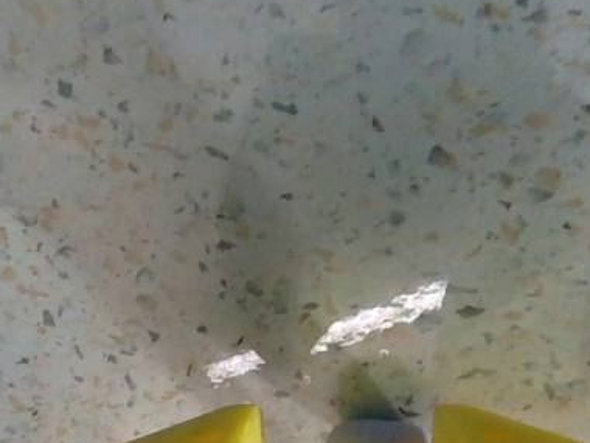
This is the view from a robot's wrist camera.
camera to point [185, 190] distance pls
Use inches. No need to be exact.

3

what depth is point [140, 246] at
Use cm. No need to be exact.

10

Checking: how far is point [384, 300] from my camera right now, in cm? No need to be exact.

9

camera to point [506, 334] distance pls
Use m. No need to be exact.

0.09

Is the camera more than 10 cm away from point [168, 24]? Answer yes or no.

No.

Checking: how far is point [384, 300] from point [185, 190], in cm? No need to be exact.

3

